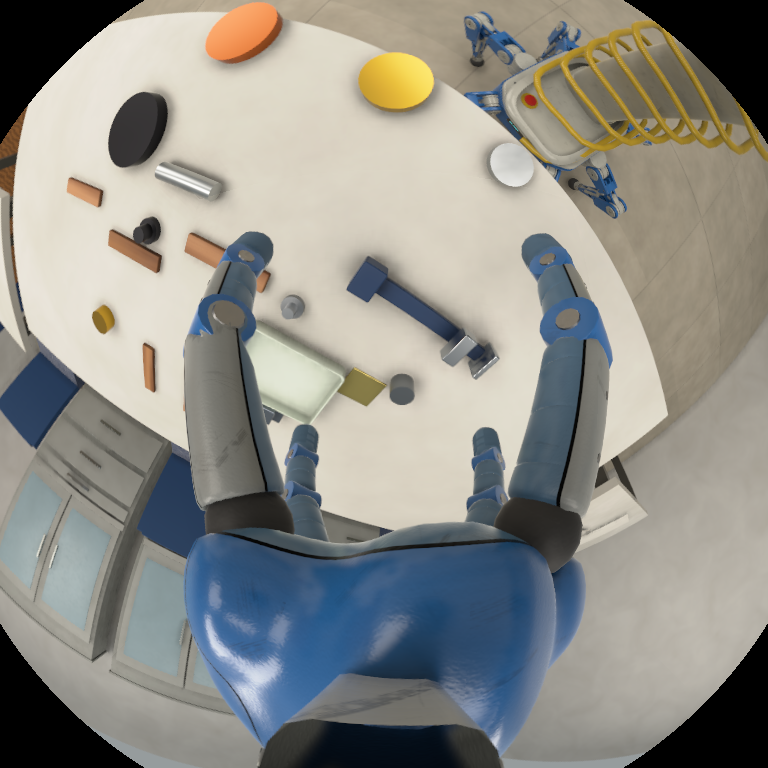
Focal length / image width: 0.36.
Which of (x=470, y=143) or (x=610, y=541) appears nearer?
(x=470, y=143)

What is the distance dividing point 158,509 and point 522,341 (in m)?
1.413

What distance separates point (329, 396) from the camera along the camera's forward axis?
360 millimetres

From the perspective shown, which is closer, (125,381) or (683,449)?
(125,381)

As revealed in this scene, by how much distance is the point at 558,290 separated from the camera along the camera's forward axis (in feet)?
0.211

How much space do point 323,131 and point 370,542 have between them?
0.962ft

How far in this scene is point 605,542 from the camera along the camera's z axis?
1593mm

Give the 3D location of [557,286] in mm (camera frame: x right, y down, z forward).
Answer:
(51, -29, 65)

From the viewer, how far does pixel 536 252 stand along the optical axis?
81mm

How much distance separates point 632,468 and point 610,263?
269.6 centimetres

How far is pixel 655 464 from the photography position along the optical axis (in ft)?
4.931

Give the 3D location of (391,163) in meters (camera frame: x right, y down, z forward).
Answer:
(0.007, -0.201, 0.192)

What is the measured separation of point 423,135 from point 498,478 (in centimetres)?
27.9

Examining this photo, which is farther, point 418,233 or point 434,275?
point 434,275

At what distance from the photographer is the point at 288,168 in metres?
0.193

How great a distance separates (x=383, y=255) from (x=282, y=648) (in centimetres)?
28.6

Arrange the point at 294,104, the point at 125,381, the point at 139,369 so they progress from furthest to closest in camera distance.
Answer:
the point at 125,381 → the point at 139,369 → the point at 294,104

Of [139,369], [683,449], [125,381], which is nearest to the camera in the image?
[139,369]

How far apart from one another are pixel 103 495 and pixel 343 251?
2.352 metres

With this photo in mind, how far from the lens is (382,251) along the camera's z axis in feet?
0.827

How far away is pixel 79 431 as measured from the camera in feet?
3.828

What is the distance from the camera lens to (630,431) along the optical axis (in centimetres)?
42.7

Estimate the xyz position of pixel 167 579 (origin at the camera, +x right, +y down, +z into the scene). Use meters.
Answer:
(-1.469, 1.326, 1.085)
